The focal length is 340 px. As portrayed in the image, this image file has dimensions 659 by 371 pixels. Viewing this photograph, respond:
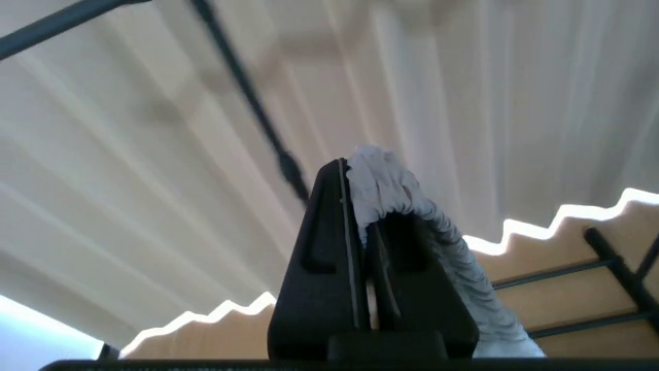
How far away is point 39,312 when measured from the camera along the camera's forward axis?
3.810 ft

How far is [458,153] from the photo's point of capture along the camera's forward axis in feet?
2.615

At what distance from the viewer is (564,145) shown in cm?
82.0

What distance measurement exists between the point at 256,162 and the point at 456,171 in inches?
19.38

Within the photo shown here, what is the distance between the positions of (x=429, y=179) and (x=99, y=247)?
0.940 meters

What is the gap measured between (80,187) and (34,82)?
26.5 cm

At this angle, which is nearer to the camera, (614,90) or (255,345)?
(614,90)

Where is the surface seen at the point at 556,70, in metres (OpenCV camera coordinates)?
(0.466, -0.233, 0.672)

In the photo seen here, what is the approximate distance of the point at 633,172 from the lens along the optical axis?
0.915m

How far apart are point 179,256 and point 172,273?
0.107 metres

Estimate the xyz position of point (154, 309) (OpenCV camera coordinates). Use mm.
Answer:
(-627, 455, 1214)

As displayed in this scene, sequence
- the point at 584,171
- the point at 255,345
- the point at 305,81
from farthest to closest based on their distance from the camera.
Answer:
1. the point at 255,345
2. the point at 584,171
3. the point at 305,81

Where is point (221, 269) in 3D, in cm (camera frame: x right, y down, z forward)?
(-33.5, 26.9, 106.8)

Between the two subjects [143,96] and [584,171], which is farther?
[584,171]

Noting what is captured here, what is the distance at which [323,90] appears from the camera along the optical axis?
65.4cm

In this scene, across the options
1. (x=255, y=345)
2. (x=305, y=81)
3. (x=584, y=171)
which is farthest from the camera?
(x=255, y=345)

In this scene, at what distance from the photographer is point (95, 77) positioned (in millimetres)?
613

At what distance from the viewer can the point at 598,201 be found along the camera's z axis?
3.229 ft

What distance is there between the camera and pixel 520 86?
69.2cm

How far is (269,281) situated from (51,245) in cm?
63.2

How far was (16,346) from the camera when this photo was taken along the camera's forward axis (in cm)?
105.2

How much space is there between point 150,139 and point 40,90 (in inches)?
7.87

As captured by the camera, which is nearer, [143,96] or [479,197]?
[143,96]
